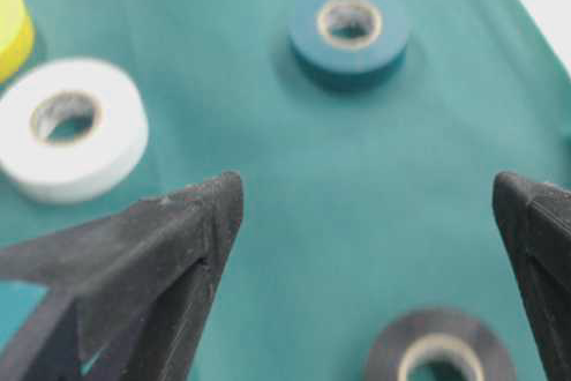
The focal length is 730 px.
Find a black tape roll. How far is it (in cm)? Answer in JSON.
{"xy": [434, 334], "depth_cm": 32.9}
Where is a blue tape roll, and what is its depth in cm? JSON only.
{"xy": [350, 30], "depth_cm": 44.7}
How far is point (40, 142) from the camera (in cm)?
37.5
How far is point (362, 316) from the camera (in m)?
0.35
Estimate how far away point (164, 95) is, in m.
0.42
